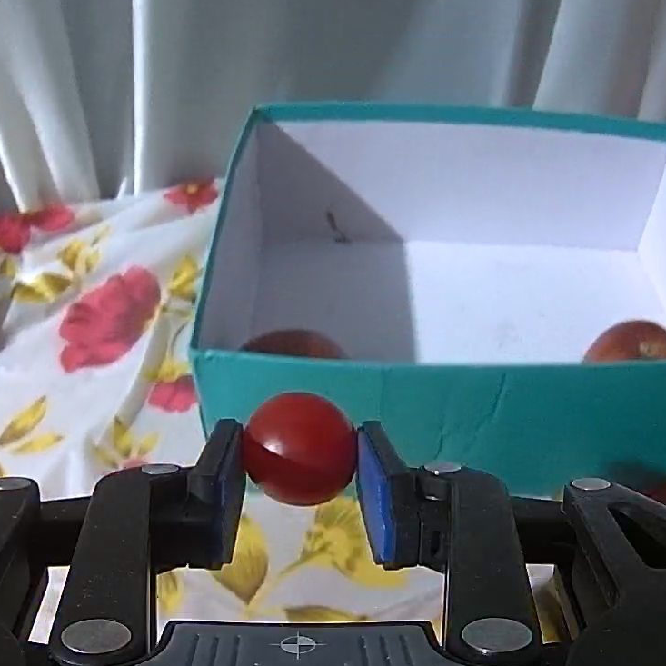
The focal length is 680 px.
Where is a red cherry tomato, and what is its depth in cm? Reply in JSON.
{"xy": [301, 447], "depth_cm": 13.6}
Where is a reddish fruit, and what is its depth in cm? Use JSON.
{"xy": [629, 341], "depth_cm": 32.5}
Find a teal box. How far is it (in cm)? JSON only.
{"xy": [462, 251], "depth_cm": 46.4}
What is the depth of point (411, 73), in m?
0.523
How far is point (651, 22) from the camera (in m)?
0.501
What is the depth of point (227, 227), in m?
0.347
